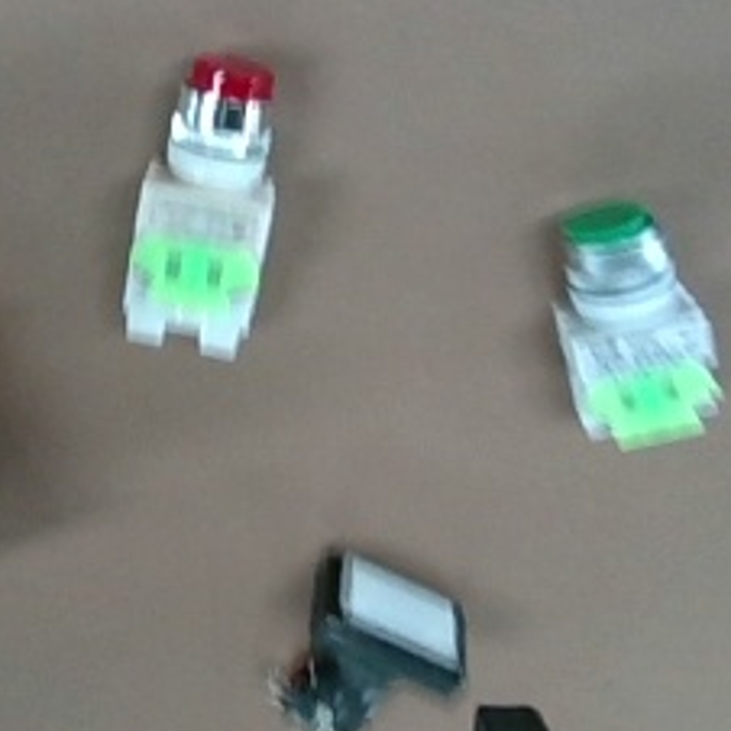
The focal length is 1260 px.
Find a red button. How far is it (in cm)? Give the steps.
Position in the image: (205, 205)
Edge pixels: (181, 335), (235, 56)
Size in the image = sqrt((235 - 181)^2 + (335 - 56)^2) = 284 px
Physical size ≈ 8.2 cm
Depth = focal length * physical size / size in the image = 1260 * 8.2 / 284 = 36.4 cm
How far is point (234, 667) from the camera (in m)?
0.426
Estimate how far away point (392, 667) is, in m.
0.382
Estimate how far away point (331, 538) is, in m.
0.407
